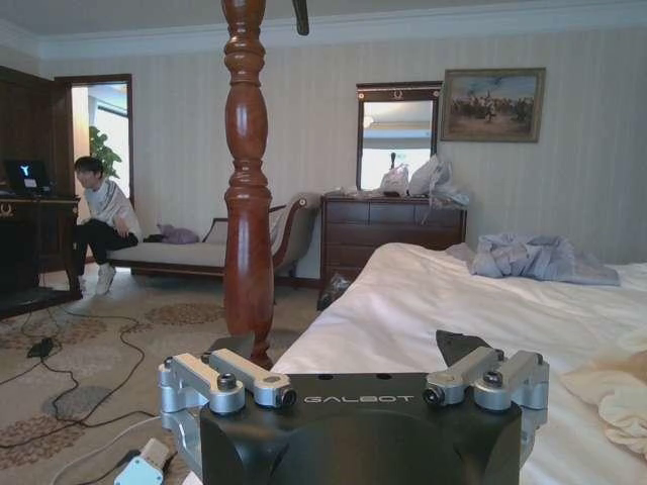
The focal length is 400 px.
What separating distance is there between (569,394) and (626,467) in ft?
0.376

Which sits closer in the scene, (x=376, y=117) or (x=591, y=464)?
(x=591, y=464)

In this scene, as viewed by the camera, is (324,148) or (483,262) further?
(324,148)

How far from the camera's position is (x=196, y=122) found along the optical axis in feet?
13.079

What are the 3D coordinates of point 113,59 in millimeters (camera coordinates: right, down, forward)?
(-2213, -1960, 4107)

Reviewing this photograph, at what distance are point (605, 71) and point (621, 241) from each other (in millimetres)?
1408

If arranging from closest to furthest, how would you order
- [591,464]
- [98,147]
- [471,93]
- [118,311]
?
[591,464]
[118,311]
[471,93]
[98,147]

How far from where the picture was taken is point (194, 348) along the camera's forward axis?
220.9 cm

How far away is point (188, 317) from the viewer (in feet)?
9.080

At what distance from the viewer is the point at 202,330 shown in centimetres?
250.8

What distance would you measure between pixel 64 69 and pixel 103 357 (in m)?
3.724

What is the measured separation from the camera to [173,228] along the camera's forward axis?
382.8cm

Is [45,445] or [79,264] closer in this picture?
[45,445]

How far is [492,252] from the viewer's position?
123.5 centimetres

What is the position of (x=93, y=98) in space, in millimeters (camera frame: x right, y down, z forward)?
(-2576, -1647, 4366)

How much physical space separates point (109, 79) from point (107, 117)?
43.0 centimetres

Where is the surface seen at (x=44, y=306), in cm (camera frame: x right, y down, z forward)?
(-203.5, 43.2, 285.1)

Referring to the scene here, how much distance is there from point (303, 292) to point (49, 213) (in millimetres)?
2102

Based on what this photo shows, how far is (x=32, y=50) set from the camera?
415.2 cm

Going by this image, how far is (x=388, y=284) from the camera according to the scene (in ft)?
3.054

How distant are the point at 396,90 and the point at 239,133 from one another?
3102 millimetres

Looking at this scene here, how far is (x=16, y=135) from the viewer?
151.53 inches

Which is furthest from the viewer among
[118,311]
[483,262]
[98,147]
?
[98,147]
